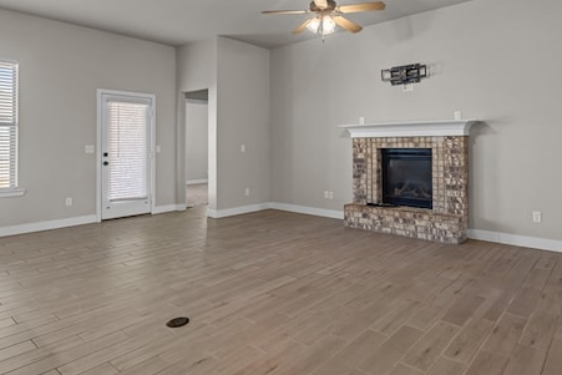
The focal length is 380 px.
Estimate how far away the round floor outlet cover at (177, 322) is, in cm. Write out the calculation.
Edges: (165, 324), (189, 320)
True span ≈ 16.9 cm
Span in the image = sqrt((189 - 165)^2 + (324 - 320)^2) = 24 px
Distance = focal length * true span / span in the image = 380 * 16.9 / 24 = 267.6 cm
